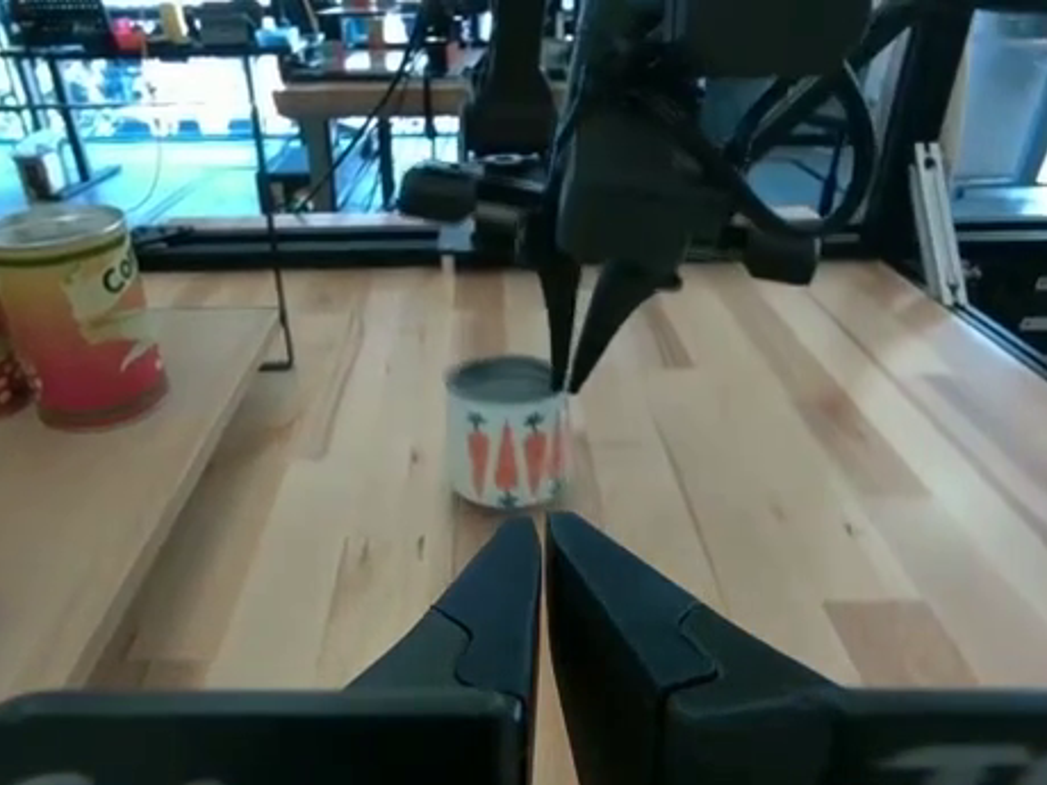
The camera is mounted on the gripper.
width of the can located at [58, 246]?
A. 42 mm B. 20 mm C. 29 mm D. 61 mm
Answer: D.
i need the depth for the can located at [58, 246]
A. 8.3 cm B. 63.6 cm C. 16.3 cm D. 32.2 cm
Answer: D.
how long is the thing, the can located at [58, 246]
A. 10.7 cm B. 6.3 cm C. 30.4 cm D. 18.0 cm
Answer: A.
